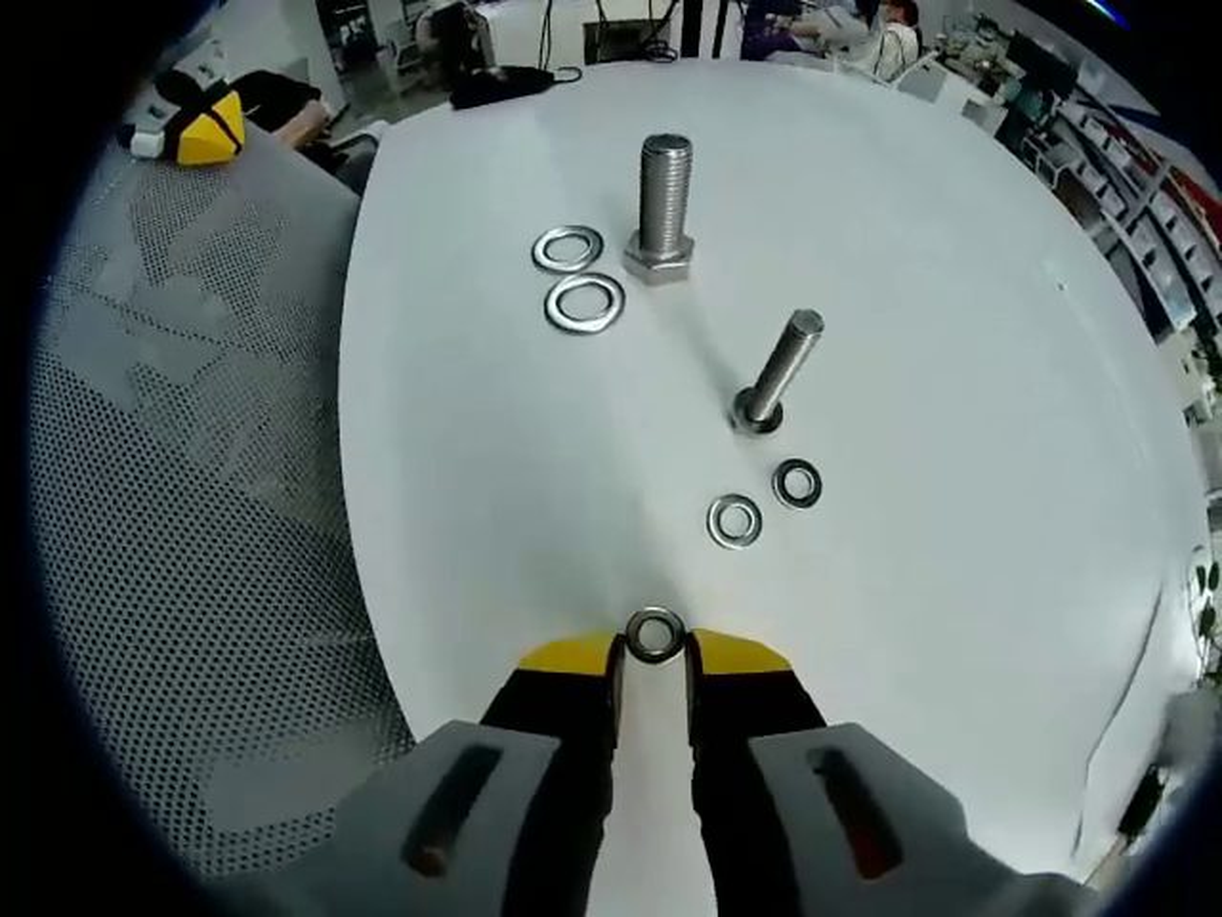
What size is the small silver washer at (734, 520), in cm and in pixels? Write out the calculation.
Physical span ≈ 2.0 cm
Endpoints: (734, 493), (734, 549)
Span in the image = 549 − 493 = 56 px
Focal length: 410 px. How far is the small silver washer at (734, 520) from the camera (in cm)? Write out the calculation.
Distance from the camera = focal length × physical span ÷ span in the image = 410 × 2.0 ÷ 56 = 14.6 cm
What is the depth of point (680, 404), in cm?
15.3
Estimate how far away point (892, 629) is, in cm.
12.3
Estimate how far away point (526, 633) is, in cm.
12.5
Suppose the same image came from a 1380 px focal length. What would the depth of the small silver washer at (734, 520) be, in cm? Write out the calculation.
Distance from the camera = focal length × physical span ÷ span in the image = 1380 × 2.0 ÷ 56 = 49.3 cm
